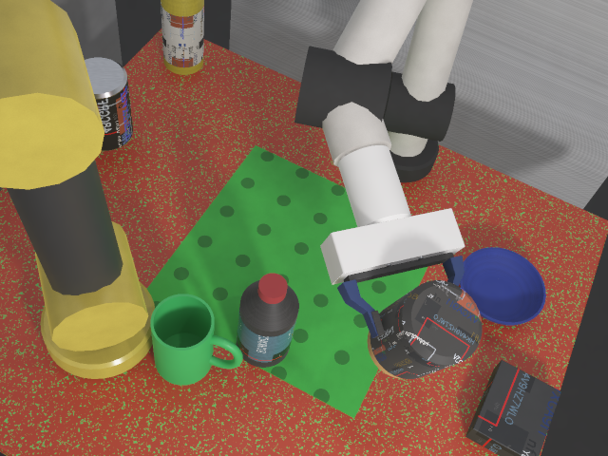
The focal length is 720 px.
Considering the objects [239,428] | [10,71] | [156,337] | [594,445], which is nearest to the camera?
[10,71]

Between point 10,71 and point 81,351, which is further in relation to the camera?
point 81,351

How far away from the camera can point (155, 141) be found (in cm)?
102.2

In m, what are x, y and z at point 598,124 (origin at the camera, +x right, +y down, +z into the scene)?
(0.493, -0.173, 1.215)

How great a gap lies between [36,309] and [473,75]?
81.4cm

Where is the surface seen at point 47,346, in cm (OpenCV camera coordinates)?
(-28.3, 13.0, 79.9)

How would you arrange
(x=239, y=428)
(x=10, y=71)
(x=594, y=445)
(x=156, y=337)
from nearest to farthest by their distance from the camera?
1. (x=10, y=71)
2. (x=156, y=337)
3. (x=239, y=428)
4. (x=594, y=445)

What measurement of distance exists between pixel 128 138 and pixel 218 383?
1.241ft

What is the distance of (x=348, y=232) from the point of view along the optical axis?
0.666 m

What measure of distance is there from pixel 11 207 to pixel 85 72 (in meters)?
0.467

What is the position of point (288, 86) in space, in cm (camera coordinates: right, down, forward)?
(-2.4, -21.7, 111.4)

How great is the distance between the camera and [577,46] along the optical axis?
1.127 metres

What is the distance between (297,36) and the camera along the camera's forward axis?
1377mm

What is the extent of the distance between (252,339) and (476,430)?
10.65 inches

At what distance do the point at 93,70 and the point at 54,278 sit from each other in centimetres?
35.3

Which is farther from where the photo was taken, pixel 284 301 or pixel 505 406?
pixel 505 406

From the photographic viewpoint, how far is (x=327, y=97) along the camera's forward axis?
703 mm

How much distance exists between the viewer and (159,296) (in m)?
0.884

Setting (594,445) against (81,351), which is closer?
(81,351)

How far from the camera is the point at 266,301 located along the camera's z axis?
29.70 inches

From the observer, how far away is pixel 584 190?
1.331 meters

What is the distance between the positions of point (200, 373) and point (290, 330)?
118 millimetres

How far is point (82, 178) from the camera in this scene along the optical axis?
58.0 cm
